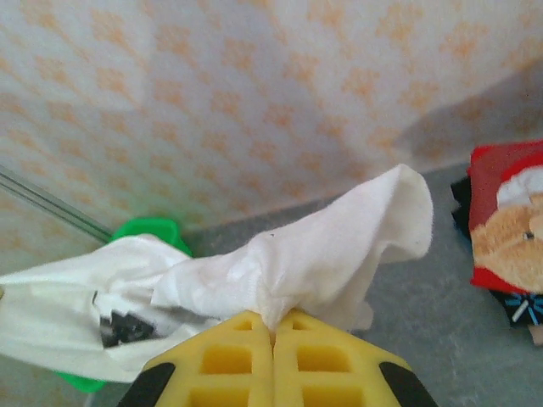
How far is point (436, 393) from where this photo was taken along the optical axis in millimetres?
424

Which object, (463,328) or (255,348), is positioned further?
(463,328)

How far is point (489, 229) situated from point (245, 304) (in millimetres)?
400

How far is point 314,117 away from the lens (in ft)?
1.851

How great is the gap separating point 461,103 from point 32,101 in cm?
73.0

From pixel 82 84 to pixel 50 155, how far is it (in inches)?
9.45

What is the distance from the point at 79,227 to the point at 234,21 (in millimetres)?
717

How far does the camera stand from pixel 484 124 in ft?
1.783

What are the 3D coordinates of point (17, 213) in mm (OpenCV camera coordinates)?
(-605, 29, 771)

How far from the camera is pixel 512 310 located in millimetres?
382

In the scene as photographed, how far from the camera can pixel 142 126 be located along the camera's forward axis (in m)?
0.615

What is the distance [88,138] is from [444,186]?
0.678m

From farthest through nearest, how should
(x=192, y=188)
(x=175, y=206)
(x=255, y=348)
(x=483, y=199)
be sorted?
1. (x=175, y=206)
2. (x=192, y=188)
3. (x=483, y=199)
4. (x=255, y=348)

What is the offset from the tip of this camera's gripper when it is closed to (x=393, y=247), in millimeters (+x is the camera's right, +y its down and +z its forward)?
(38, -20, 14)

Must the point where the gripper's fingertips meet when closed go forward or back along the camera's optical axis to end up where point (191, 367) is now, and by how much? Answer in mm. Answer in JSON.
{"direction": "back", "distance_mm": 31}

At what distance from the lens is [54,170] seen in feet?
2.433

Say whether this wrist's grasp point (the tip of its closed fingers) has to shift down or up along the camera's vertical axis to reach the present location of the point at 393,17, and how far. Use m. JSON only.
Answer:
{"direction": "up", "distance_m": 0.273}

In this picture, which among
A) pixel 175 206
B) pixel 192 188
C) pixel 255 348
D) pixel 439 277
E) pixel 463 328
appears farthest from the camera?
pixel 175 206

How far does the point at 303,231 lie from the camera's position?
0.342 feet

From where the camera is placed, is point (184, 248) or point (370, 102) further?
point (184, 248)

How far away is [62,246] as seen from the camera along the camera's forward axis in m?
0.844

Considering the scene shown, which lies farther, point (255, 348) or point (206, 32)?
point (206, 32)

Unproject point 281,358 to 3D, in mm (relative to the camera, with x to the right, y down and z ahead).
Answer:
(1, 31, 65)

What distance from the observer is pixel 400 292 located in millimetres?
518

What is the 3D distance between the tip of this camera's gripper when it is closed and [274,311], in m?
0.013

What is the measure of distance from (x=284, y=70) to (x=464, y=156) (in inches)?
14.13

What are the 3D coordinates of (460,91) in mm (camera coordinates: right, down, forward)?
(283, -166, 502)
